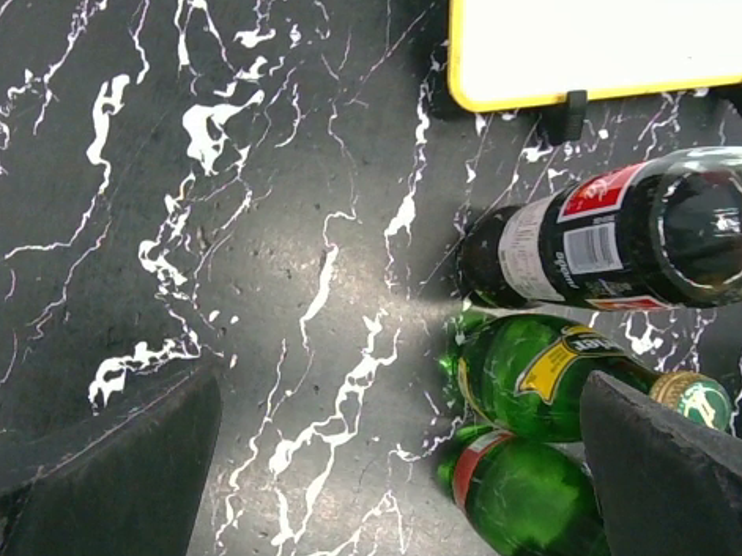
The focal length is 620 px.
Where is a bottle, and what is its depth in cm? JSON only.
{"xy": [704, 227], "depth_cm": 20.4}
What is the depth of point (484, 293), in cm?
37.5
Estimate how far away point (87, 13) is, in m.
0.334
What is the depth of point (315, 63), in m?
0.367
